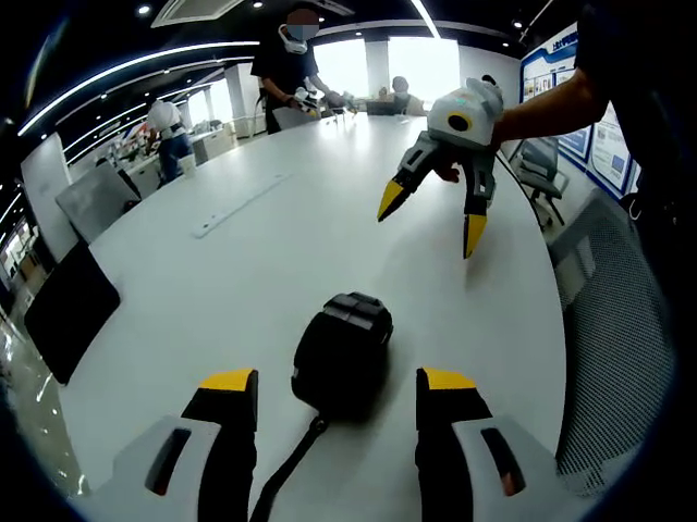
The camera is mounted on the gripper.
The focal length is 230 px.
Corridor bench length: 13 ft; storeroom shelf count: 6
Question: Relative to point x=295, y=438, how far back does point x=288, y=401 sit, in metres? Just the number.
Answer: 0.026

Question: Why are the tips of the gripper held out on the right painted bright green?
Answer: They're yellow, not green.

Question: Order point x=278, y=243 and point x=231, y=122 by distance to the camera: which is closest?
Answer: point x=278, y=243

Question: Find out if point x=400, y=114 is farther than 3 metres from the camera
Return a boolean.
Answer: False

Question: how about the tape measure at x=341, y=350, is it farther than 0.05 metres from the camera
Return a boolean.
Answer: True

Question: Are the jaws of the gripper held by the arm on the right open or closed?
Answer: The jaws are open, with a clear gap between their tips.

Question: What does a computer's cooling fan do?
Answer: It moves air across or away from hot parts so they don't overheat.

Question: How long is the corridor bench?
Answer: The corridor bench is 13 ft long.

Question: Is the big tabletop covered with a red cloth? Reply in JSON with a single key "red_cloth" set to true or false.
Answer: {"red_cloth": false}

